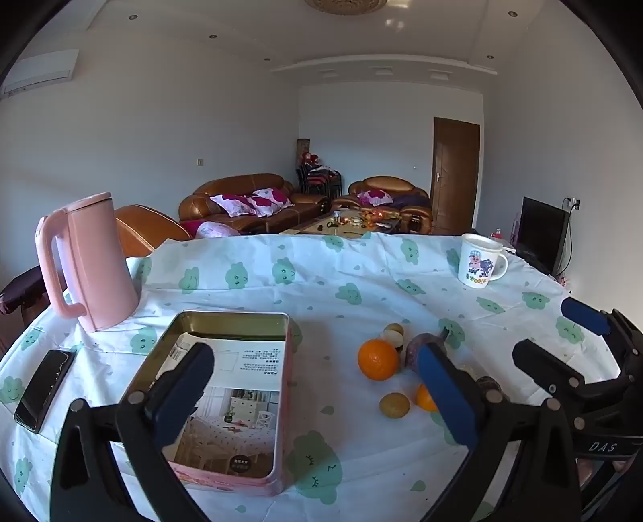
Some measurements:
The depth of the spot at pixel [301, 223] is 302.4 cm.
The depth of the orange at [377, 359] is 23.3 cm.
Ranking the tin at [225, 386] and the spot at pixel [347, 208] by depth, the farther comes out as the spot at pixel [347, 208].
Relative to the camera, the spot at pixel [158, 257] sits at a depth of 43.4 cm.
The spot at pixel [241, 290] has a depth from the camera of 42.9 cm.
